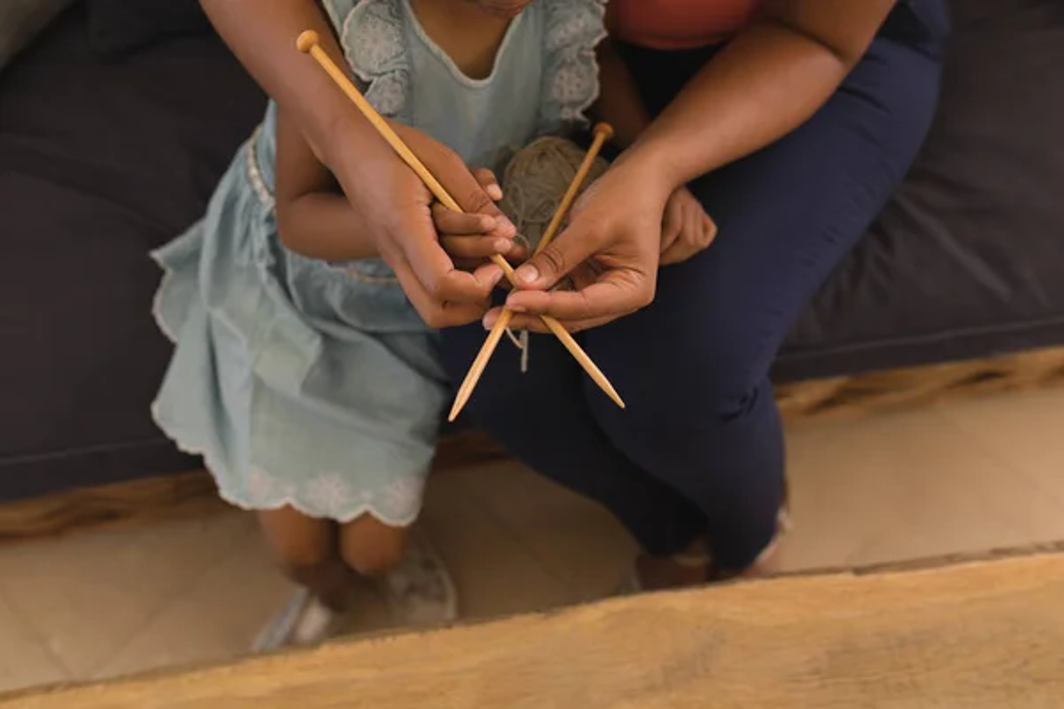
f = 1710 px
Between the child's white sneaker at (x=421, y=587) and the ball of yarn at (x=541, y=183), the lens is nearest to the ball of yarn.
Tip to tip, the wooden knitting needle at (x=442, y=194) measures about 1.2ft.
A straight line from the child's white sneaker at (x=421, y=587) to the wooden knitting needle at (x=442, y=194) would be 2.0ft long.
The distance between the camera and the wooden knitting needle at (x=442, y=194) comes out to 4.1ft.
